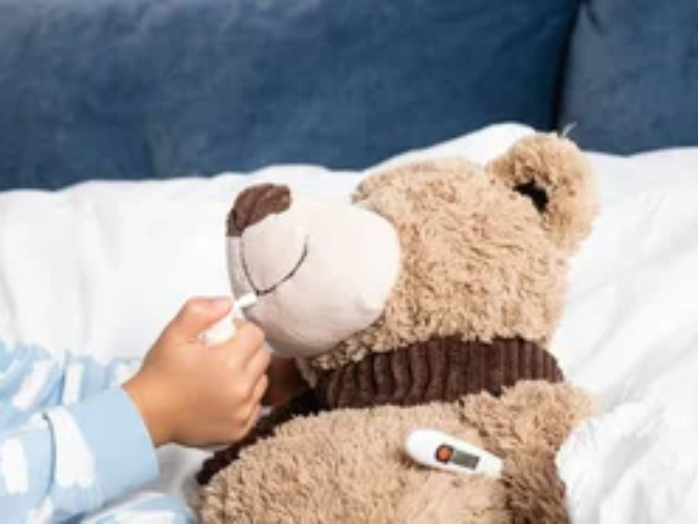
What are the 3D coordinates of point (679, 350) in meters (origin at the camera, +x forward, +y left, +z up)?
(1.14, -0.23, -0.06)

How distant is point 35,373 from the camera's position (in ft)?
4.12

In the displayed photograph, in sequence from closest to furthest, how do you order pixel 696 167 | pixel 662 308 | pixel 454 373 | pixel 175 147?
pixel 454 373 < pixel 662 308 < pixel 696 167 < pixel 175 147

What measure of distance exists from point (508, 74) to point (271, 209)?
76cm

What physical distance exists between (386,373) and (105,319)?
482 mm

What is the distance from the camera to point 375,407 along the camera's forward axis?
939 millimetres

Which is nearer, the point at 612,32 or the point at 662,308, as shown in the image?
the point at 662,308

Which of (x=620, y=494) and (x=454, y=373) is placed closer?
(x=620, y=494)

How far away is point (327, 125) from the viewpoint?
1.68 meters

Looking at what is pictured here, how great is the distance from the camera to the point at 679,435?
81 cm

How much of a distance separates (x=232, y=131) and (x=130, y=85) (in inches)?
5.3

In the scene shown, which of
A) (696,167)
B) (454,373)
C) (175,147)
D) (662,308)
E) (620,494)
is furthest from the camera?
(175,147)

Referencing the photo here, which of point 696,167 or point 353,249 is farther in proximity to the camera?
point 696,167

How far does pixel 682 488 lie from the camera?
781 millimetres

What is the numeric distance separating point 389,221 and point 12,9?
1.06 metres

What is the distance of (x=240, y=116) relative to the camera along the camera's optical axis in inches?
67.2

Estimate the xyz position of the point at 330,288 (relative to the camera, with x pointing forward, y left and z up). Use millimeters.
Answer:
(901, 10, -15)

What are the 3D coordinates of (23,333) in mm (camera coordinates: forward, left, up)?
(1388, 283, -63)

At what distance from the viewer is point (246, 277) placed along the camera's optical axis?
3.12ft

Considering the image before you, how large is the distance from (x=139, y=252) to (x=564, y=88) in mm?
499

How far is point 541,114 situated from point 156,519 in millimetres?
802

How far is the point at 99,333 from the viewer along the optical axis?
136cm

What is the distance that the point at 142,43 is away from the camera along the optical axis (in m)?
1.76
